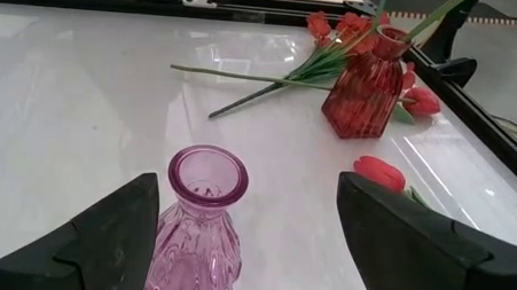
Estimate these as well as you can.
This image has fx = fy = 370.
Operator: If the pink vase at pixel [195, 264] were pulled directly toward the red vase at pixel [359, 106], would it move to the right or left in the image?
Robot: right
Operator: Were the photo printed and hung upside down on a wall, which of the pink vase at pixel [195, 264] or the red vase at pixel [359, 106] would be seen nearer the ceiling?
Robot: the pink vase
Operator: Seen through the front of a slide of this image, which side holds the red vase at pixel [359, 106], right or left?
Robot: right
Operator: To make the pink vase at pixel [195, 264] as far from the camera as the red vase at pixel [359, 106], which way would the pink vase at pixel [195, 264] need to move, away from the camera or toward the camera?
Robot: away from the camera
